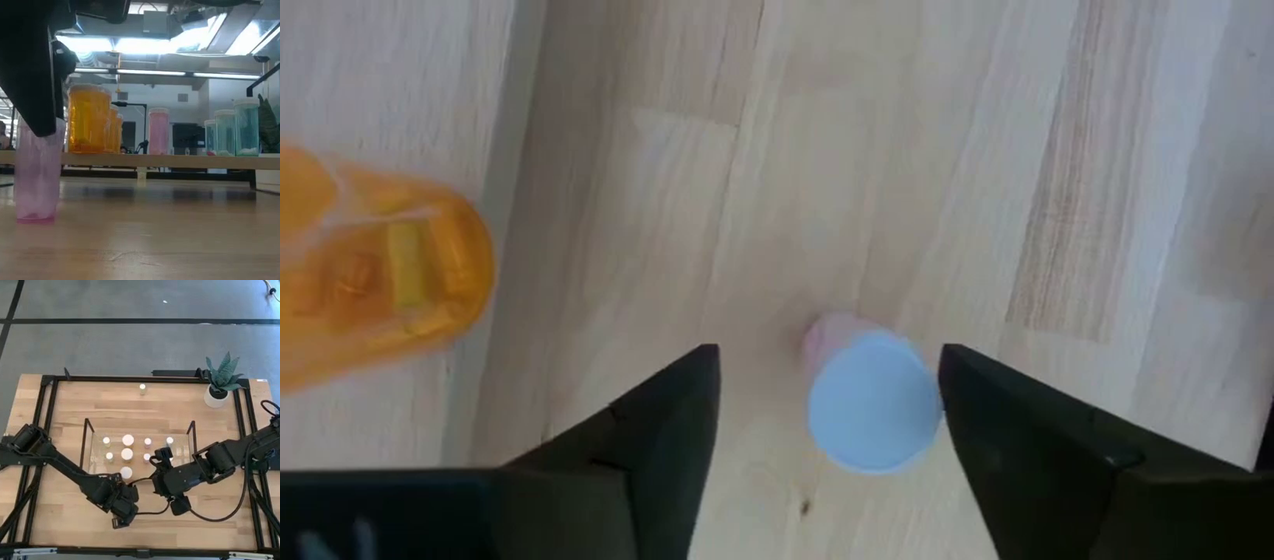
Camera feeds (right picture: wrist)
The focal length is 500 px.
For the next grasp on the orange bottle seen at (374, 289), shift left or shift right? Left
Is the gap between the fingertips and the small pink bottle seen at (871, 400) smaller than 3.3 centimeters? Yes
